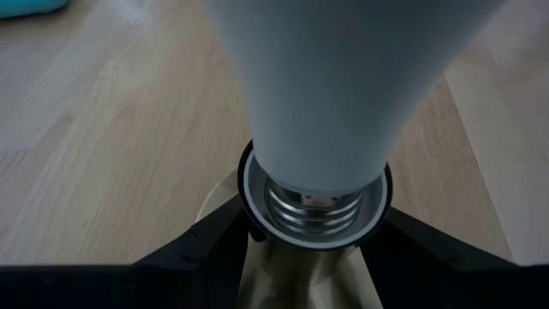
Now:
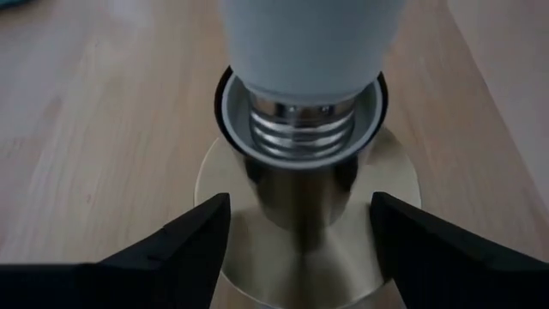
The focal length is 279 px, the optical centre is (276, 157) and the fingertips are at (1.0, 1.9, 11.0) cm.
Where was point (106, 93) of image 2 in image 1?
[117, 117]
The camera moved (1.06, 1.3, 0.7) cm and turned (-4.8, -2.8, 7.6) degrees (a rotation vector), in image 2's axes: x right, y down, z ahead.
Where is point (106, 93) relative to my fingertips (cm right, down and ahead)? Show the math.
Match in image 1: (117, 117)
Lens distortion: small
Without the rotation = (117, 117) rotated by (4.8, 2.8, -7.6) degrees = (127, 115)
Disparity in y = 115 - 93 = 22 px
Pixels from centre = 115 - 157 = -42 px
Depth = (focal length * move down - pixels from centre * move ahead) / disparity = (279 * 1.3 - (-42) * 0.7) / 22 = (362.7 - (-29.4)) / 22 = 392.1 / 22 = 17.8 cm
Right of the camera ~ -11.0 cm
Down from the camera ~ -4.1 cm
Offset = (right, down, depth) - fingertips = (-11.0, -4.1, 17.8) - (1.0, 1.9, 11.0) = (-12.0, -6.0, 6.8) cm
Between the fingers? no
